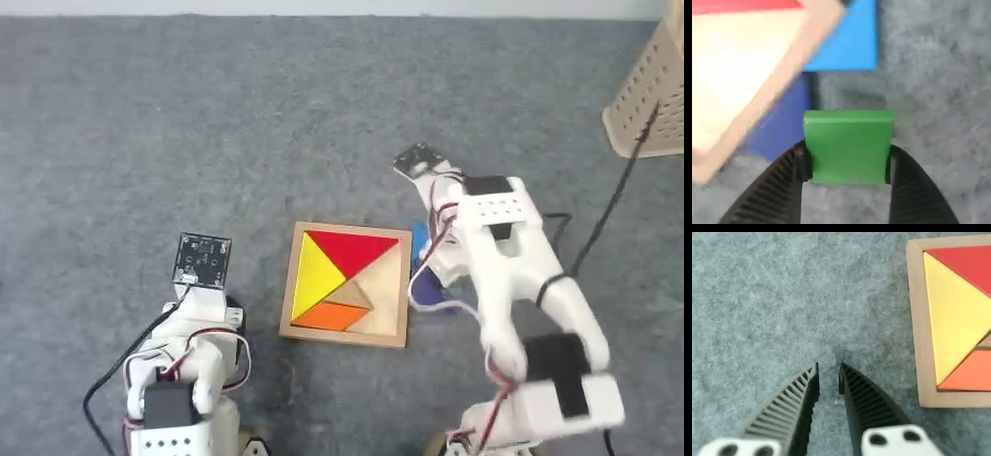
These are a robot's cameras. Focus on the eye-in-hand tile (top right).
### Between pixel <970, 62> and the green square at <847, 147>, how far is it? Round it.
about 7 centimetres

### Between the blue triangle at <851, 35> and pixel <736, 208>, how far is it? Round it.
about 7 centimetres

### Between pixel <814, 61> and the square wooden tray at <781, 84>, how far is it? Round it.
about 2 centimetres

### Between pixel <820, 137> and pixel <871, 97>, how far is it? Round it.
about 3 centimetres

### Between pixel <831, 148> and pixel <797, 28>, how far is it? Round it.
about 5 centimetres

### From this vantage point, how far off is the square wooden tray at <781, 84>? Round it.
about 11 centimetres

